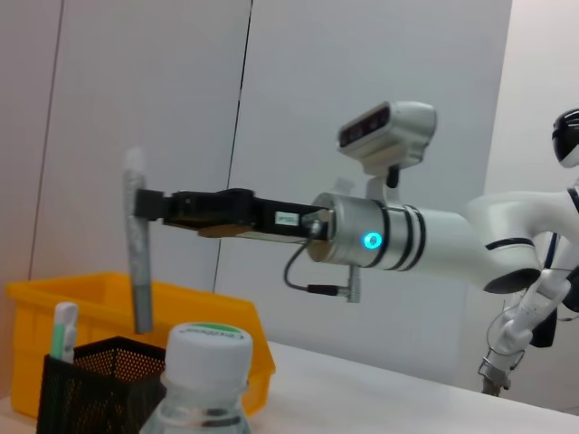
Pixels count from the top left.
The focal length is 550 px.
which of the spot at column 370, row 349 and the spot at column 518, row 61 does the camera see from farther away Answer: the spot at column 518, row 61
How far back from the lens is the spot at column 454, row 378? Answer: 80.7 cm
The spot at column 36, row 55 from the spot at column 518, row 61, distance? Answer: 226.8 cm
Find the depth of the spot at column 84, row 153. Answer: 60.1 cm
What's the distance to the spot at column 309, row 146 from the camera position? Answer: 88.0 cm
